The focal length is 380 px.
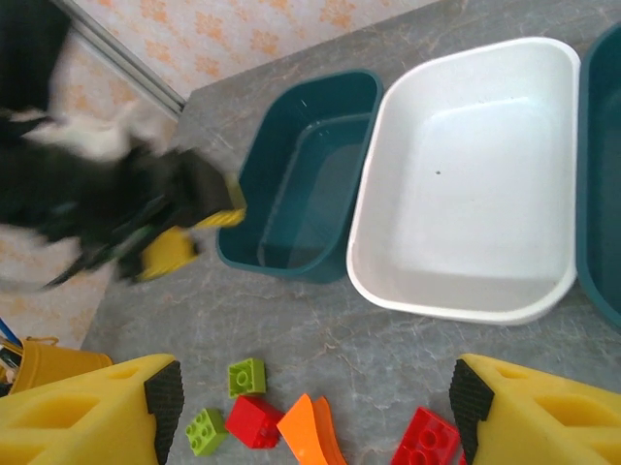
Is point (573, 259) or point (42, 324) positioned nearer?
point (573, 259)

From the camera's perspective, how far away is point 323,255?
0.328 m

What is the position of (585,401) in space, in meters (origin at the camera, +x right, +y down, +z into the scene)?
(0.049, 0.031, 0.068)

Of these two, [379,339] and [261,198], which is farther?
[261,198]

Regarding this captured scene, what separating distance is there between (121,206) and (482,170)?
30.5 centimetres

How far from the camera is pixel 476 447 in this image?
8.0 centimetres

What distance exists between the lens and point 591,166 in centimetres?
29.8

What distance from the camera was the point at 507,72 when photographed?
0.342 m

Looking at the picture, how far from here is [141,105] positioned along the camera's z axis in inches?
30.18

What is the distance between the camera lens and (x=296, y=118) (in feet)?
1.629

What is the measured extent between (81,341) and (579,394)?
73.6cm

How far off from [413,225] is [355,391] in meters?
0.162

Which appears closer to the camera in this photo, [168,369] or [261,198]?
[168,369]

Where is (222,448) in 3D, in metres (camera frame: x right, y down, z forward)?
(-0.092, 0.218, 0.375)

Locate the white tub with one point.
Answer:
[456, 306]

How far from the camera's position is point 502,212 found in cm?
32.7

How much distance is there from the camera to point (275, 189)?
1.593 feet

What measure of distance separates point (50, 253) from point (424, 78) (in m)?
0.634
